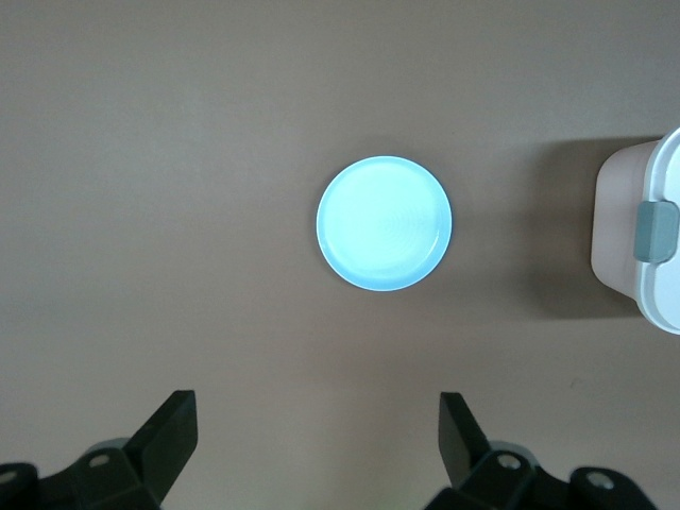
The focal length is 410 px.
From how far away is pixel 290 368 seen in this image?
62.4cm

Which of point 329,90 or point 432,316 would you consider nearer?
point 329,90

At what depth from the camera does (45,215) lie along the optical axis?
58.5cm

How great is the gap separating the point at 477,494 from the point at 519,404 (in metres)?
0.620

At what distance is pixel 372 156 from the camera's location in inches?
22.35

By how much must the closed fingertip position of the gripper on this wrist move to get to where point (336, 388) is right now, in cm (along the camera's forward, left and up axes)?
(46.5, 0.1, -13.5)

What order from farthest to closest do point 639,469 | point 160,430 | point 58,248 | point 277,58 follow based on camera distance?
point 639,469, point 58,248, point 277,58, point 160,430

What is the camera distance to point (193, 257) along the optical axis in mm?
594

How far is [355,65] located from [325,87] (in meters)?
0.049

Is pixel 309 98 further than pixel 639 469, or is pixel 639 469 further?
pixel 639 469

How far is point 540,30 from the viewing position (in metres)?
0.535

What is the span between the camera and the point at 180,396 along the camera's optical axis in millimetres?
145

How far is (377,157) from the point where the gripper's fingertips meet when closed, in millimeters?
435

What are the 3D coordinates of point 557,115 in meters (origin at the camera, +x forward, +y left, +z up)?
(0.555, -0.290, 0.196)

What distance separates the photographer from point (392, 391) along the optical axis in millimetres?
630

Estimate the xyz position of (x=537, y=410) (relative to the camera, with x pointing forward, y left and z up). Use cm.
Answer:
(63.4, -30.0, -23.4)

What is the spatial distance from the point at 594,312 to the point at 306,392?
44.7 cm

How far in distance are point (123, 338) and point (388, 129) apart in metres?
0.495

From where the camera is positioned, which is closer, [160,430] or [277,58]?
[160,430]

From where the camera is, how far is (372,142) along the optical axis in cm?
56.4

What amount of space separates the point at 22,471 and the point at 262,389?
1.814 feet

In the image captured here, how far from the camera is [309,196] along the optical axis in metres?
0.578

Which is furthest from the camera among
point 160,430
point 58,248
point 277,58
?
point 58,248

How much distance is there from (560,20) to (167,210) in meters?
0.588

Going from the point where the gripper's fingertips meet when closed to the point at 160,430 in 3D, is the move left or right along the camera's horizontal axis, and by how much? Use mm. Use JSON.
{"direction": "left", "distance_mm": 44}

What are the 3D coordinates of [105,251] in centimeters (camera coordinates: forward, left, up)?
(59.4, 34.5, 1.2)

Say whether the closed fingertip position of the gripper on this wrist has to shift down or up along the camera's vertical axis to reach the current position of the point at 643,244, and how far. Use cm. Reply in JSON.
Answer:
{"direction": "up", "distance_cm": 7.8}
